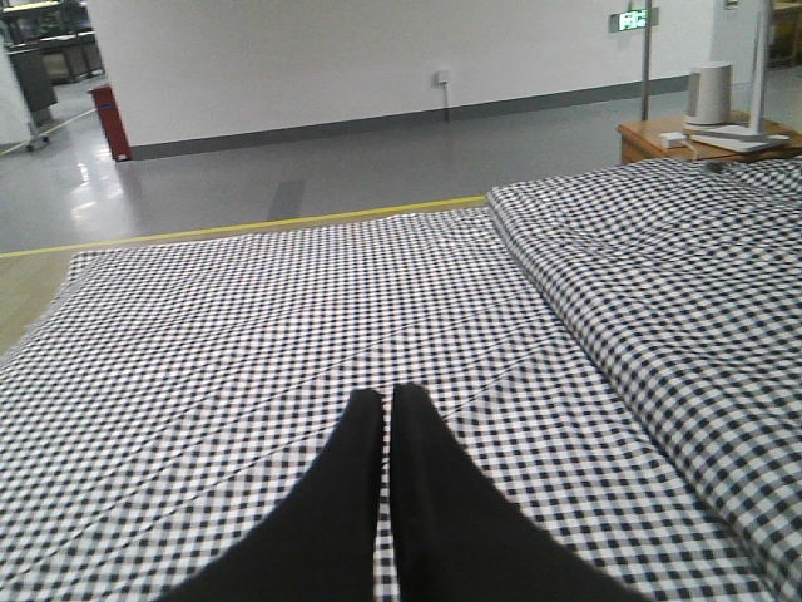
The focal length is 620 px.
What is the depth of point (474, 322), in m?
1.04
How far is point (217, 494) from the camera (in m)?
0.75
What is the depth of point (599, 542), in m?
0.62
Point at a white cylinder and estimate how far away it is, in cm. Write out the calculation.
Position in the image: (711, 78)
Edge pixels: (707, 124), (710, 62)
Span in pixels = sqrt((710 - 707)^2 + (124 - 62)^2) = 62 px
Real span: about 17.8 cm
Distance = focal length * real span / span in pixels = 620 * 17.8 / 62 = 178.0 cm
